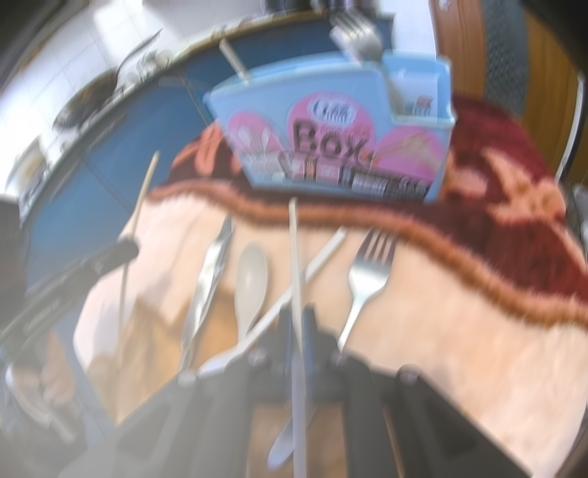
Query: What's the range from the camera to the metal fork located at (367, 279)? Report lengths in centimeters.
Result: 13.1 cm
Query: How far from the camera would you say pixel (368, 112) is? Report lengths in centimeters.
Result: 11.2 cm
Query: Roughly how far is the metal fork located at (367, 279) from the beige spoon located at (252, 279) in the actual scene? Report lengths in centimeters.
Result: 7.5 cm
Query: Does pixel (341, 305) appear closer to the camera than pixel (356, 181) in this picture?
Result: Yes
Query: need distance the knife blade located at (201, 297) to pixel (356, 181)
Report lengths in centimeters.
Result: 14.9 cm
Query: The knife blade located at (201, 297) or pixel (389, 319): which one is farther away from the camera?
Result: The knife blade located at (201, 297)
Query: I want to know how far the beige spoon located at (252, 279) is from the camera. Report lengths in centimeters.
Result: 15.0 cm
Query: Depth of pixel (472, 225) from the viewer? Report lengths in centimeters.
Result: 12.7 cm
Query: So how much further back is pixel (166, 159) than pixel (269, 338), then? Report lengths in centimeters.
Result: 50.1 cm
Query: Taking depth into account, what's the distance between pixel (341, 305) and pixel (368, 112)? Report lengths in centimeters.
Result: 12.0 cm
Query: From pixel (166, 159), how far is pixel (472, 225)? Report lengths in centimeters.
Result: 77.0 cm
